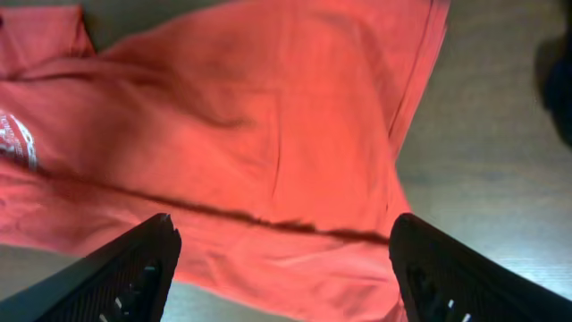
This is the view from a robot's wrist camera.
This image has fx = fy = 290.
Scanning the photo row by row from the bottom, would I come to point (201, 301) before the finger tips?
Yes.
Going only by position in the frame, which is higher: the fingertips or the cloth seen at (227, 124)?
In the frame, the cloth seen at (227, 124) appears higher than the fingertips.
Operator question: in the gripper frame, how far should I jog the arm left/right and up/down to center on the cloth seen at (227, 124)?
Go 63 millimetres left and 26 millimetres down.
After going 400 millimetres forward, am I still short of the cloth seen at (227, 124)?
No.
